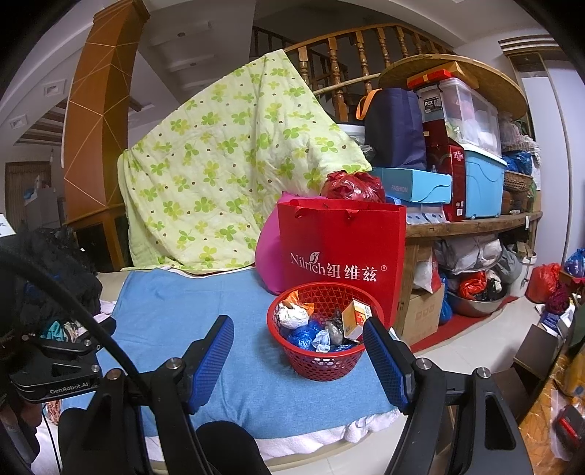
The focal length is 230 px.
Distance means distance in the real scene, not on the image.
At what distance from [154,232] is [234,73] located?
1.119 m

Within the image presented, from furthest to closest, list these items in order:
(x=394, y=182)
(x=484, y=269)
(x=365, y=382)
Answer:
(x=484, y=269) > (x=394, y=182) > (x=365, y=382)

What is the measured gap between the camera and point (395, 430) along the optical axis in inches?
22.20

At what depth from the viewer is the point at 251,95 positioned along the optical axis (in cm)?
111.0

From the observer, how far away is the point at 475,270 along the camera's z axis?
0.968m

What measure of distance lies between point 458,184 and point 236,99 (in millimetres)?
1289

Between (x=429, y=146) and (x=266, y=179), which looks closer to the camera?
(x=429, y=146)

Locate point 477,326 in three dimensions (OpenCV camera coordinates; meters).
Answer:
(1.102, 0.422, 0.982)

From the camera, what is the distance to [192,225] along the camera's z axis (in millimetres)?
1179

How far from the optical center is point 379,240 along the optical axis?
0.463 metres

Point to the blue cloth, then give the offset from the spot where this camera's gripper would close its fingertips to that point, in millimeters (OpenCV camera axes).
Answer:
[176, 311], offset (-435, 157, 584)

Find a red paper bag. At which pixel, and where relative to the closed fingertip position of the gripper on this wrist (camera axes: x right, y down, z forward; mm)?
[344, 252], offset (109, -47, 378)

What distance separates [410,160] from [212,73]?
3691mm

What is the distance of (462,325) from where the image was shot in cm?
101.4

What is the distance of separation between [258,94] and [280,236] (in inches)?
40.28

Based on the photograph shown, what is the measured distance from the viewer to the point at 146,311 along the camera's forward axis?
2.317ft

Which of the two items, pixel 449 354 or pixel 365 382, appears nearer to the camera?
pixel 365 382

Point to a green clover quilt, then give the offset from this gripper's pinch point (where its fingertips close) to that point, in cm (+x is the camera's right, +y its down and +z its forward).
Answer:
(219, 172), offset (-44.4, -53.2, 105.8)

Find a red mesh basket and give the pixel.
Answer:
[325, 360]

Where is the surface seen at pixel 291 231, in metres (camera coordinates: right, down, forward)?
(-0.011, -0.068, 0.592)

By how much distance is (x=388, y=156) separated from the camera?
741 mm
